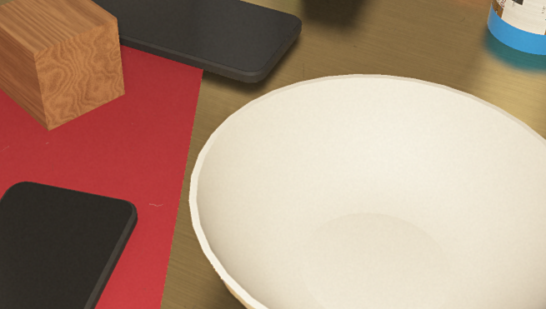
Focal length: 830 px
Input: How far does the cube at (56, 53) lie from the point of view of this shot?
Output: The depth is 17.1 inches.
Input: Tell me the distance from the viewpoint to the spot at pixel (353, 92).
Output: That's 16.5 inches.
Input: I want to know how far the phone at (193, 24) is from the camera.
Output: Its depth is about 20.9 inches.
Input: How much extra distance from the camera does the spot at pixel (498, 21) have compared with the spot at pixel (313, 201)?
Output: My estimate is 4.9 inches.
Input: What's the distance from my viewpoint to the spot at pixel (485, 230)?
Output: Roughly 15.6 inches from the viewpoint.
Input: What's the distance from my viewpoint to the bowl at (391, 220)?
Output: The depth is 16.2 inches.
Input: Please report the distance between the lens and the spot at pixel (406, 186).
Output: The camera is 16.6 inches from the spot at pixel (406, 186).
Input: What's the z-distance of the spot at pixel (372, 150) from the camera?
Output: Close to 16.8 inches.
